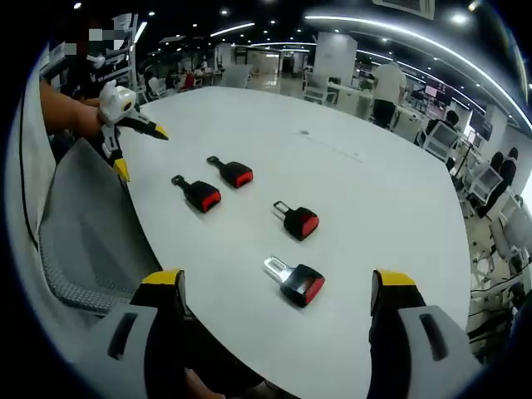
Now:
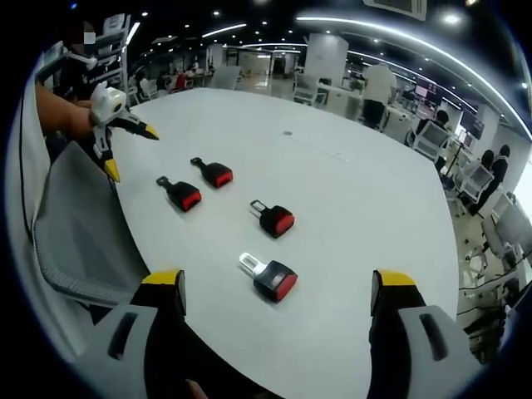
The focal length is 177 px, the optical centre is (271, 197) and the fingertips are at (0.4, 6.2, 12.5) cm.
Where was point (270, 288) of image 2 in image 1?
[300, 292]
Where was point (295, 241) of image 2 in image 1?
[320, 243]
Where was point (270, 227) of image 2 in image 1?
[295, 229]
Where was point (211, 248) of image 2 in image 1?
[235, 252]
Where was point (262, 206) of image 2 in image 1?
[285, 207]
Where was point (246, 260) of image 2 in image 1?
[272, 264]
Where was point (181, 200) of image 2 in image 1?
[200, 201]
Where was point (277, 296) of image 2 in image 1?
[305, 300]
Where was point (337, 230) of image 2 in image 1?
[359, 229]
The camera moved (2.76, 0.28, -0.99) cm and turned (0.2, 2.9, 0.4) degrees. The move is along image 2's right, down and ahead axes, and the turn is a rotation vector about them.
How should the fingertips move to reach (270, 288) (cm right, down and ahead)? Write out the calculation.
Same point in image 1: (300, 292)
Lens distortion: too large to triangulate
Depth by eye ≈ 21.5 cm
Right of the camera ≈ -0.1 cm
Down from the camera ≈ 12.2 cm
From the fingertips = (right, down, depth) - fingertips = (-0.1, 12.2, 21.5) - (0.4, 6.2, 12.5) = (-0.5, 6.0, 9.0) cm
Between the fingers? no
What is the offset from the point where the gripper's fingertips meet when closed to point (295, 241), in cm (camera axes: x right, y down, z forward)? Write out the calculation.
Same point in image 1: (320, 243)
Lens distortion: too large to triangulate
Depth by eye ≈ 30.9 cm
Right of the camera ≈ 4.3 cm
Down from the camera ≈ 7.8 cm
From the fingertips = (right, down, depth) - fingertips = (4.3, 7.8, 30.9) - (0.4, 6.2, 12.5) = (3.9, 1.6, 18.4) cm
Between the fingers? no
